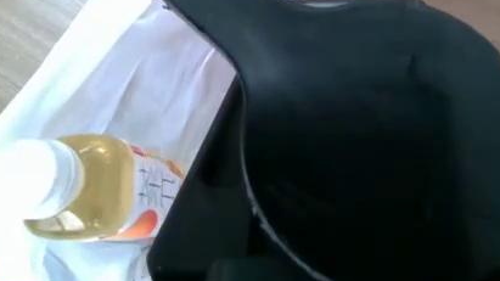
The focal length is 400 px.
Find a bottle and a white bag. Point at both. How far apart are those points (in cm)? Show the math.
Bottle: pixel (93, 189), depth: about 22.3 cm
White bag: pixel (130, 80), depth: about 39.3 cm
Gap in the image plane: about 8.0 cm
Depth gap = 39.3 - 22.3 = 17.0 cm
Straight-line distance = sqrt(gap in the image plane^2 + depth gap^2) = sqrt(8.0^2 + 17.0^2) = 18.8 cm
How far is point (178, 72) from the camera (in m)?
0.396
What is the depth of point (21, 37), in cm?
44.6
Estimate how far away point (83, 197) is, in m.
0.220
